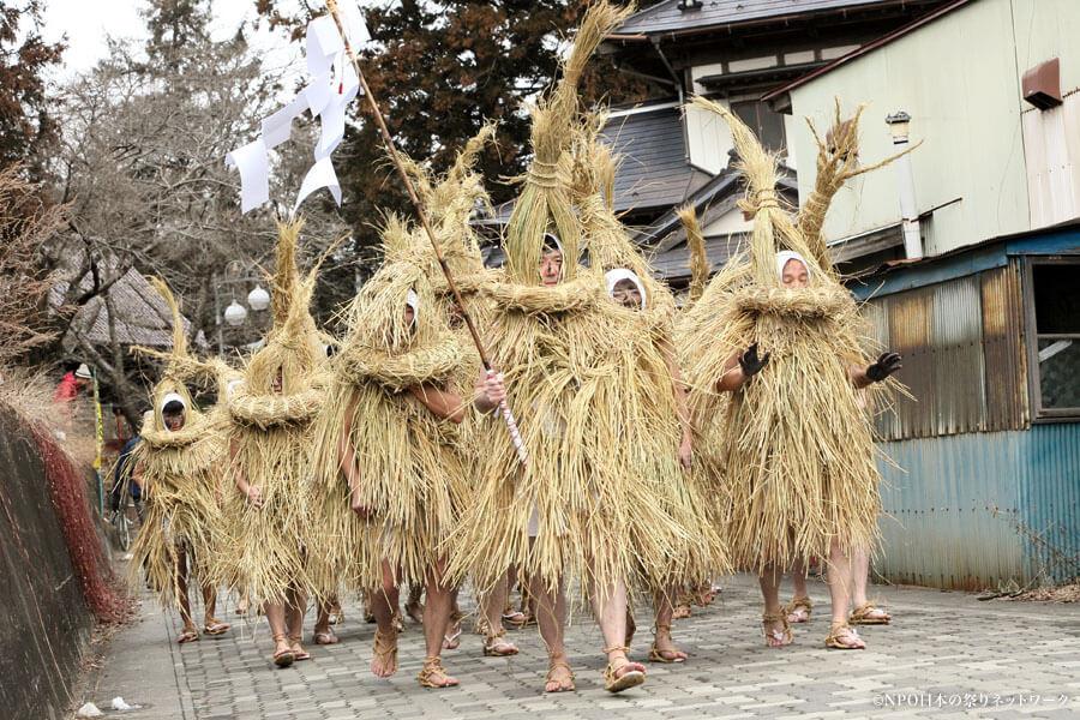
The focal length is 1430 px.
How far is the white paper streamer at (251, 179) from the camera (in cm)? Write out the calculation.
Endpoints: (242, 146), (262, 205)
Physical span ≈ 32.7 cm
Span in pixels = √((262 - 242)² + (205 - 146)²) = 62 px
Depth = focal length · physical span / span in pixels = 1430 · 32.7 / 62 = 754.2 cm
